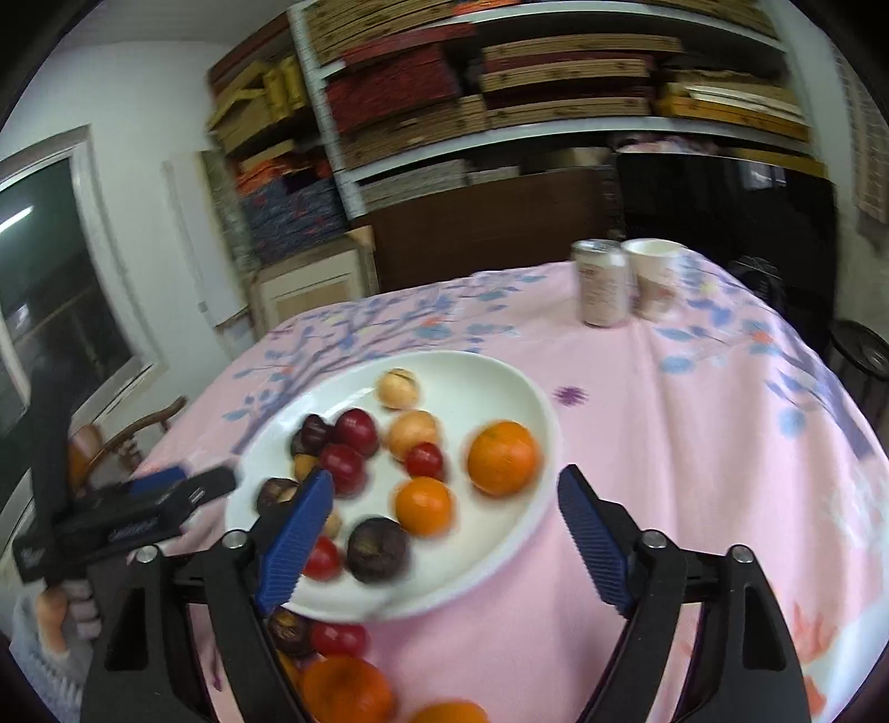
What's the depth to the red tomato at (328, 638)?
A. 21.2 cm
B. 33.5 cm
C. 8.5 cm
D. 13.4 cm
D
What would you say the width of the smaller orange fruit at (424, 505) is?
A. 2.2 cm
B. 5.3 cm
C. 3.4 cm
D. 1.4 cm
C
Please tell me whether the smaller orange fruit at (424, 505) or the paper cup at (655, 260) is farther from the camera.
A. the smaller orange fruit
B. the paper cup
B
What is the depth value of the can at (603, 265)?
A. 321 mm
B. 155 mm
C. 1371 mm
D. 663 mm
A
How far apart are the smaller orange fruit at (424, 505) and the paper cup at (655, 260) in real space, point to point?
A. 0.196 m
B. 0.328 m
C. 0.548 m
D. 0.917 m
B
